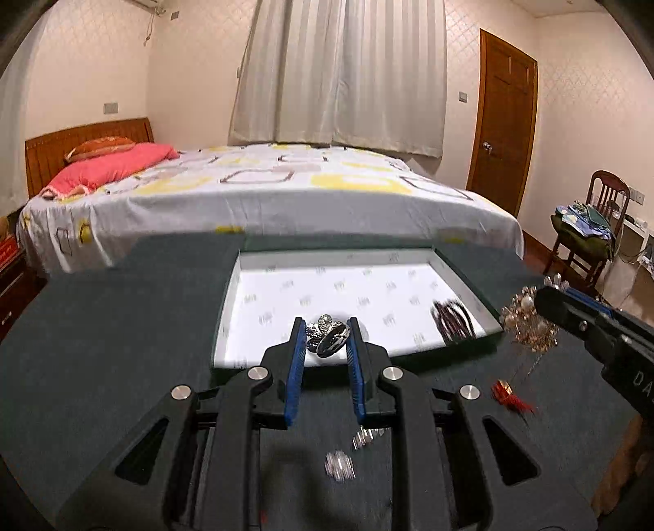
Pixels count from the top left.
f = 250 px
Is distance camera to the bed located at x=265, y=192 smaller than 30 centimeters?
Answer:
No
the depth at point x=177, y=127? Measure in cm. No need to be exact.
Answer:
162 centimeters
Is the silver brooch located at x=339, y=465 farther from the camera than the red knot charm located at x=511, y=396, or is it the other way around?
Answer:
The red knot charm
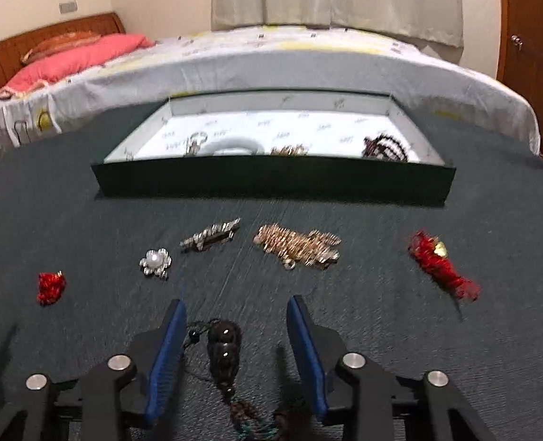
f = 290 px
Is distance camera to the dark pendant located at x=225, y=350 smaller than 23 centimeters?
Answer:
Yes
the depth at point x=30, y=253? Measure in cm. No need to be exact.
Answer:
19 centimeters
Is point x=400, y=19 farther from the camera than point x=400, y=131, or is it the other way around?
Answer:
Point x=400, y=19
